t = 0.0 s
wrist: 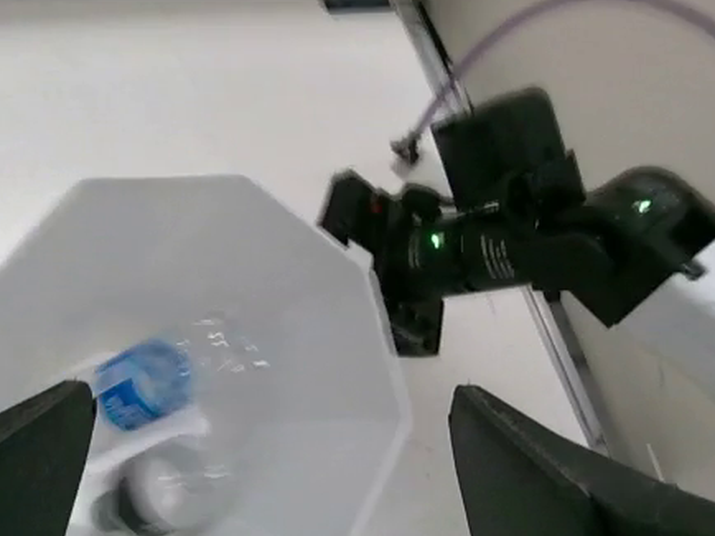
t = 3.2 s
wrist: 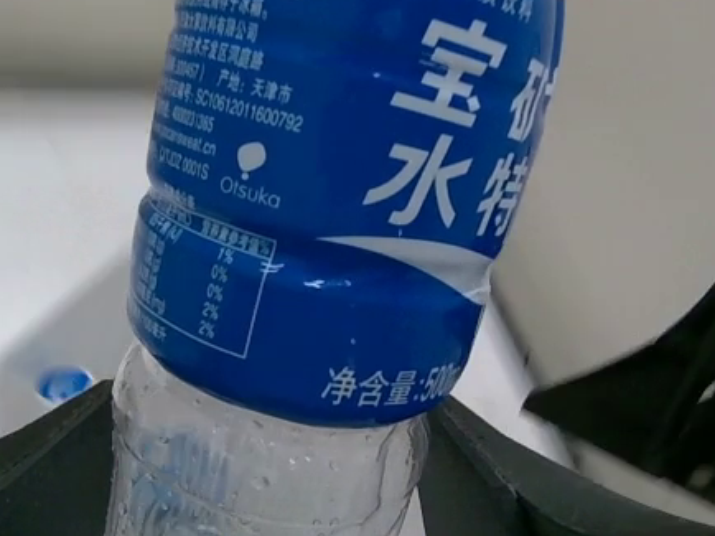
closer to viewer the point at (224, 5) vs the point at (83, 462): the point at (224, 5)
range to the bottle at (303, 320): 3.7in
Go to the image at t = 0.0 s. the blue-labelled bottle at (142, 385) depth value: 17.6in
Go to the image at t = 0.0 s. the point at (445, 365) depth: 28.4in
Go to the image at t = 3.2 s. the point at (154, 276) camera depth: 3.9in
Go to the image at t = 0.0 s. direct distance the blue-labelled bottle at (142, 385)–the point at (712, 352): 13.9in
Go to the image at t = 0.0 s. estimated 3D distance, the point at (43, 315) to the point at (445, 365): 18.7in
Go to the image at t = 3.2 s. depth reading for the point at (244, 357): 3.8in
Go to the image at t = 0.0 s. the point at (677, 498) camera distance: 3.3in
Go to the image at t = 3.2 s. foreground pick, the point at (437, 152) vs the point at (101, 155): the point at (437, 152)
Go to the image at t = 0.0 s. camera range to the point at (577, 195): 15.4in
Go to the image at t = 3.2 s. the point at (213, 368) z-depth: 3.8in
